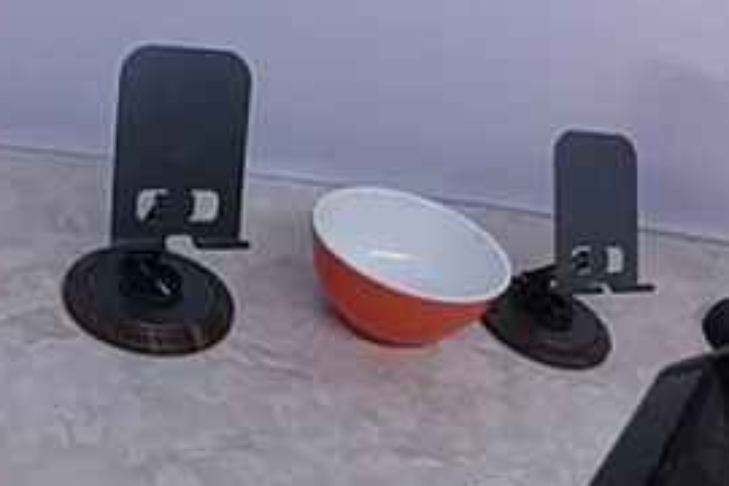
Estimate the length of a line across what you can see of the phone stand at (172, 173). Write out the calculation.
True size ~ 15.2 cm
Opposite edges: (139, 352), (195, 50)
Size in the image = sqrt((195 - 139)**2 + (352 - 50)**2) = 307 px
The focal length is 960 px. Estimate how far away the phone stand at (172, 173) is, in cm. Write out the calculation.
Depth = focal length * true size / size in the image = 960 * 15.2 / 307 = 47.5 cm
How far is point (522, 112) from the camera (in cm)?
73.9
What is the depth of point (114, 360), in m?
0.46
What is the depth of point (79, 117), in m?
0.63
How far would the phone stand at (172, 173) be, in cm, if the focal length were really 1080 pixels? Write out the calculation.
Depth = focal length * true size / size in the image = 1080 * 15.2 / 307 = 53.5 cm
